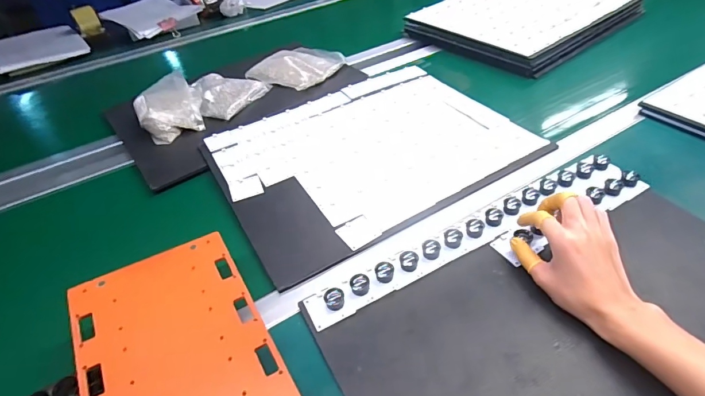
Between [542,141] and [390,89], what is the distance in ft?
1.01

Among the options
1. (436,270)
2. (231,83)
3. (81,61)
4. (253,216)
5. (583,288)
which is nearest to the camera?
(583,288)

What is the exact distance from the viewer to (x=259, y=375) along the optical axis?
0.36 metres

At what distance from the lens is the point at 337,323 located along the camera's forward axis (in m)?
0.44

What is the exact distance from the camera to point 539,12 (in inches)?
37.15

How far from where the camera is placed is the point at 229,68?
1.43m

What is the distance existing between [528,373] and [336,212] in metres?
0.30

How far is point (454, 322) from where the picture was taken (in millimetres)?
430

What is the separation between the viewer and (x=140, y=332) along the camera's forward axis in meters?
0.39

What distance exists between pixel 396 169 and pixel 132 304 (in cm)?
39.3

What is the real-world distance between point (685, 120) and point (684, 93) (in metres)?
0.08

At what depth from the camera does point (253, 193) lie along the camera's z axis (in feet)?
2.00

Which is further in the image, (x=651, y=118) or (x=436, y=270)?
(x=651, y=118)

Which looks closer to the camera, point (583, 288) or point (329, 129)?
point (583, 288)

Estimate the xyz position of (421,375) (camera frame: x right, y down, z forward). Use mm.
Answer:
(67, 173, 393)

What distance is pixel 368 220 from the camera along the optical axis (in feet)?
1.81

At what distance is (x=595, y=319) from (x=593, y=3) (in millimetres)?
899

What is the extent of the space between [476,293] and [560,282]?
0.282 ft

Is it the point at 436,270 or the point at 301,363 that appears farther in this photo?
the point at 436,270

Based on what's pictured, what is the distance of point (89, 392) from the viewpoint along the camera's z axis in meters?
0.35

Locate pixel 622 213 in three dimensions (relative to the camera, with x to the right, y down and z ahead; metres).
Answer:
(0.352, 0.020, 0.526)

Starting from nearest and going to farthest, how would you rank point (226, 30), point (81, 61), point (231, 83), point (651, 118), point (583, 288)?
point (583, 288)
point (651, 118)
point (231, 83)
point (81, 61)
point (226, 30)

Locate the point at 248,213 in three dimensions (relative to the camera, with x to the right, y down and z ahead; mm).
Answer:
(-149, 23, 579)
